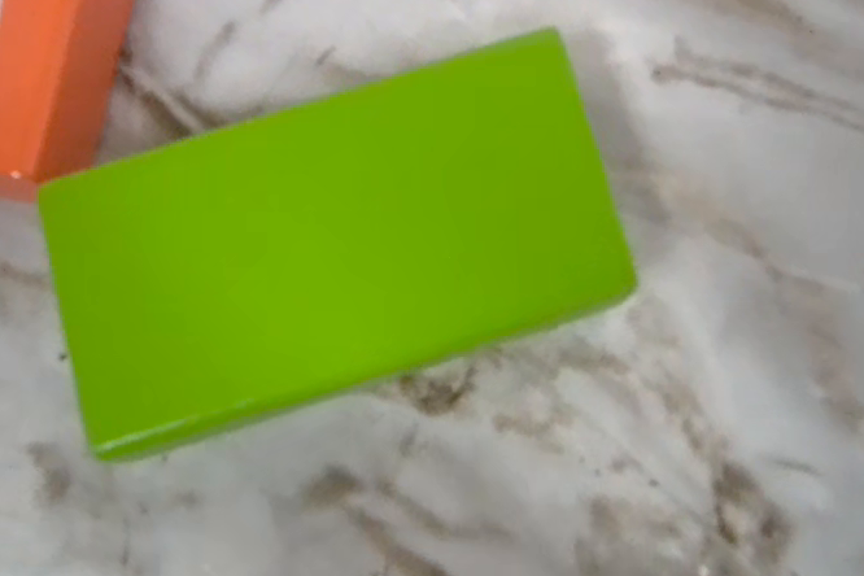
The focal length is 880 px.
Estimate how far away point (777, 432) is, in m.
0.104
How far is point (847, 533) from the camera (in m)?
0.102
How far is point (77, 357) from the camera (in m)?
0.091
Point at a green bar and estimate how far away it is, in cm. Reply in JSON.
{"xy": [334, 243], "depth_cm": 9.3}
